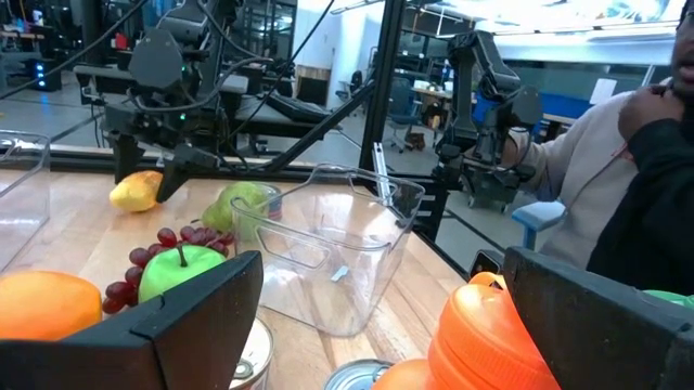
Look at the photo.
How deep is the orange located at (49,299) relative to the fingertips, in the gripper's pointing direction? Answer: Roughly 10.2 cm ahead of the tips.
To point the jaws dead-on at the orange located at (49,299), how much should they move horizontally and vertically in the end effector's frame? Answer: It's 21.5 cm to the left and 9.0 cm down in the gripper's frame.
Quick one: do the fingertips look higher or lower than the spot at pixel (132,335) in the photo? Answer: In the photo, the fingertips appear higher than the spot at pixel (132,335).
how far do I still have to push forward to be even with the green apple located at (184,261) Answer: Close to 16.1 cm.
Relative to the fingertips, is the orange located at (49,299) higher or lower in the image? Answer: The orange located at (49,299) is lower in the image.
